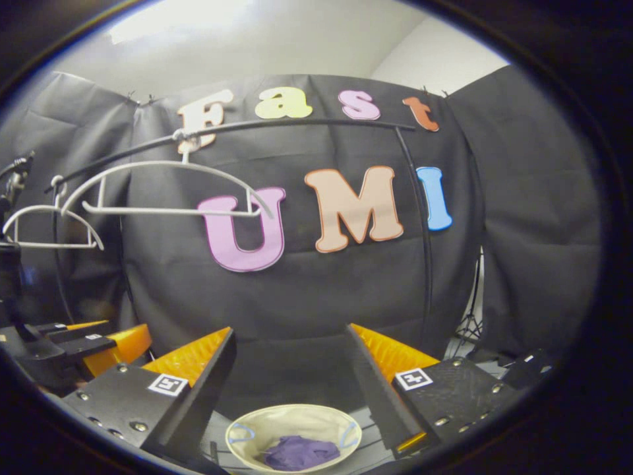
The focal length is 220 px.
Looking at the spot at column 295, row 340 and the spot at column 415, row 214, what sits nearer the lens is the spot at column 295, row 340.
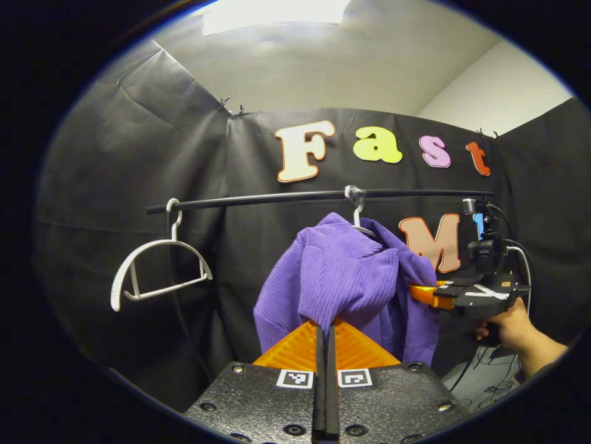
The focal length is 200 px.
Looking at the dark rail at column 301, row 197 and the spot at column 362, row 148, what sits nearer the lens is the dark rail at column 301, row 197.
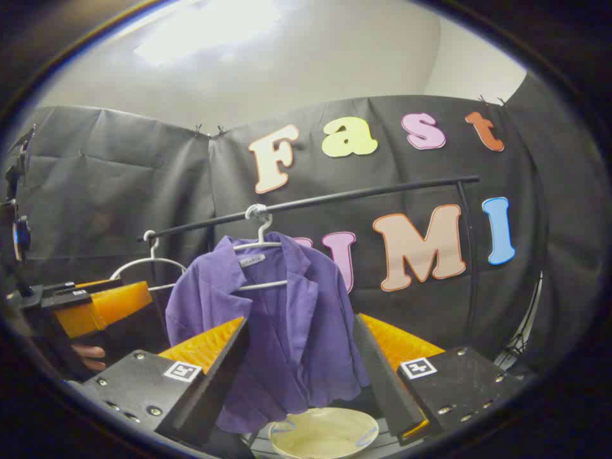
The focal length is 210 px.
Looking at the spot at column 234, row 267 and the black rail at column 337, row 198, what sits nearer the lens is the spot at column 234, row 267.
